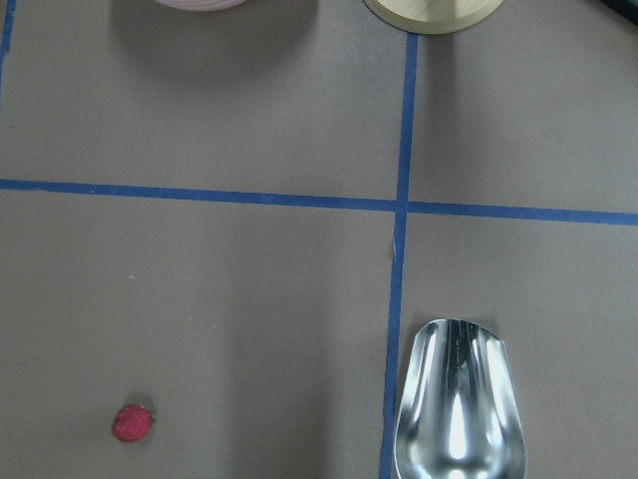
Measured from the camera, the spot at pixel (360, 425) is 391 millimetres away.
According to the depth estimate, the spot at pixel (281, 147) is 418 millimetres from the camera.
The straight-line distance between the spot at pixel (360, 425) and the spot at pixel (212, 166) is 263 millimetres.
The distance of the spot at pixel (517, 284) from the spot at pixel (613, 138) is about 149 millimetres.
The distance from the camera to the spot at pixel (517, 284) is 387 millimetres.
